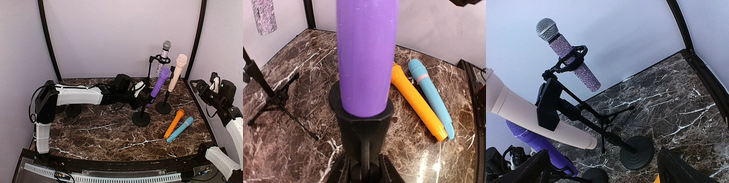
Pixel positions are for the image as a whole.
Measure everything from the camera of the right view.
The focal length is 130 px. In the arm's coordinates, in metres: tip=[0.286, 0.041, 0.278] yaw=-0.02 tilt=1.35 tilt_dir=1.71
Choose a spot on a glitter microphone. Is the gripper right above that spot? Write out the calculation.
Glitter microphone: at (571, 59)
Where the gripper would land: (670, 181)
Error right in the picture ≈ -0.086 m
Error up in the picture ≈ 0.239 m
Picture right, in the arm's axes = (cos(yaw), sin(yaw)) = (cos(-0.02), sin(-0.02)) = (1.000, -0.020)
Picture up, in the arm's axes = (-sin(yaw), cos(yaw)) = (0.020, 1.000)
Move = error right * picture right + error up * picture up = -0.086 * (1.000, -0.020) + 0.239 * (0.020, 1.000) = (-0.081, 0.241) m
Goal = tip + move = (0.286, 0.041) + (-0.081, 0.241) = (0.205, 0.282) m
Length of the move = sqrt((-0.081)^2 + 0.241^2) = 0.254 m
Lined up (within 0.02 m)? 0.254 >= 0.02, so no
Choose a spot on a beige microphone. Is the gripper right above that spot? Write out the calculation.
Beige microphone: at (531, 114)
Where the gripper would land: (670, 181)
Error right in the picture ≈ -0.076 m
Error up in the picture ≈ 0.049 m
Picture right, in the arm's axes = (cos(yaw), sin(yaw)) = (cos(-0.02), sin(-0.02)) = (1.000, -0.020)
Picture up, in the arm's axes = (-sin(yaw), cos(yaw)) = (0.020, 1.000)
Move = error right * picture right + error up * picture up = -0.076 * (1.000, -0.020) + 0.049 * (0.020, 1.000) = (-0.075, 0.051) m
Goal = tip + move = (0.286, 0.041) + (-0.075, 0.051) = (0.211, 0.092) m
Length of the move = sqrt((-0.075)^2 + 0.051^2) = 0.091 m
Lined up (within 0.02 m)? 0.091 >= 0.02, so no
